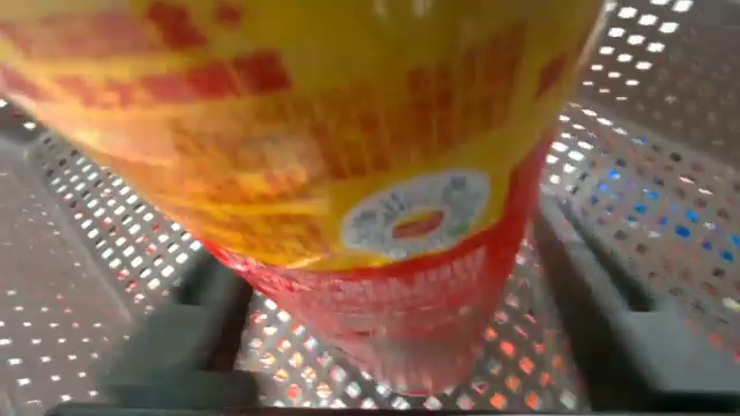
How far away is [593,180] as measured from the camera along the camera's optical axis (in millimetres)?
238

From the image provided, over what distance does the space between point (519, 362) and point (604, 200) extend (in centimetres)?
11.4

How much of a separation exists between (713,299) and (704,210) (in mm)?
51

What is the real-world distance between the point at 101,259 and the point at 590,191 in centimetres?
31.2

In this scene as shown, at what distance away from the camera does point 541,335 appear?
0.20 m

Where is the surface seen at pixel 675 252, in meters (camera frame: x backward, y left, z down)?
(-0.214, -0.174, 0.023)

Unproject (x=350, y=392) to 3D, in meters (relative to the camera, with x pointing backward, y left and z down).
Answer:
(-0.201, 0.010, 0.096)

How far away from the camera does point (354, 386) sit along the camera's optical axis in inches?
7.93

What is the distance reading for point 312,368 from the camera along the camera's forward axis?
0.682 ft

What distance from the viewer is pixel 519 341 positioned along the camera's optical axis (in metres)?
0.20

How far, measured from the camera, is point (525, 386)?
0.19 m

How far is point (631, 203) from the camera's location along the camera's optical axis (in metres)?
0.23

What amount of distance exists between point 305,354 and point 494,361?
101 mm

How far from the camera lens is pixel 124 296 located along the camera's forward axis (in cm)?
22.7

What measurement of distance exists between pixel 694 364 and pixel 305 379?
0.17 m

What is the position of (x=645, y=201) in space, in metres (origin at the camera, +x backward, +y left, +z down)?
(-0.227, -0.166, -0.006)

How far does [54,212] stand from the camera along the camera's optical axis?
254 mm

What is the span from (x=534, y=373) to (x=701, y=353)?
0.418ft
